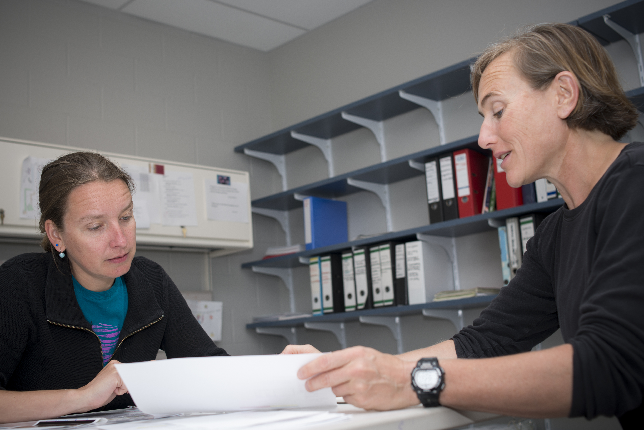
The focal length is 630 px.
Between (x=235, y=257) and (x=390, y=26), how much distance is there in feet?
5.11

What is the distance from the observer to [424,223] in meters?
3.10

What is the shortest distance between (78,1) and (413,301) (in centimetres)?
231

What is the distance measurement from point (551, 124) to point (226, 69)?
2.98m

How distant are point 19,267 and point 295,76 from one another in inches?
106

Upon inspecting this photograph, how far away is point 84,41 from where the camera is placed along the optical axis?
3253 mm

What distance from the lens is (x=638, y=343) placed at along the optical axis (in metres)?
0.83

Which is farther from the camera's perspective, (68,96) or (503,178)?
(68,96)

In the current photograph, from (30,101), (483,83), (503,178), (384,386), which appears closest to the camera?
(384,386)

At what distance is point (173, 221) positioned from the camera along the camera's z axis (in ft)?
9.85

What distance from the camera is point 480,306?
109 inches

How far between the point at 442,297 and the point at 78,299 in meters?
1.58

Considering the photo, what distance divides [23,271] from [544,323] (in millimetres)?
1167

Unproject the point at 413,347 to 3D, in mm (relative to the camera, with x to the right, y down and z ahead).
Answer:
(454, 655, 3105)

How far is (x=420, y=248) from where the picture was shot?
276 cm

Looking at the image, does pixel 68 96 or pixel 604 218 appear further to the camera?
pixel 68 96

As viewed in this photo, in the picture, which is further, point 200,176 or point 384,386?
point 200,176

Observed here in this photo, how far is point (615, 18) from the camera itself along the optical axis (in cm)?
234

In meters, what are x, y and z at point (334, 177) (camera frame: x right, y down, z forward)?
(0.06, -0.19, 3.19)

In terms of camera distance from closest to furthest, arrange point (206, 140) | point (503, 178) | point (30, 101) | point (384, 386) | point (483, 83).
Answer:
point (384, 386), point (483, 83), point (503, 178), point (30, 101), point (206, 140)

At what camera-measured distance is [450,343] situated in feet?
4.04

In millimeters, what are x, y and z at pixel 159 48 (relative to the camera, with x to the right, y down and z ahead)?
(-934, -957, 3566)

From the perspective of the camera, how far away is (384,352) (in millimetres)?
3158
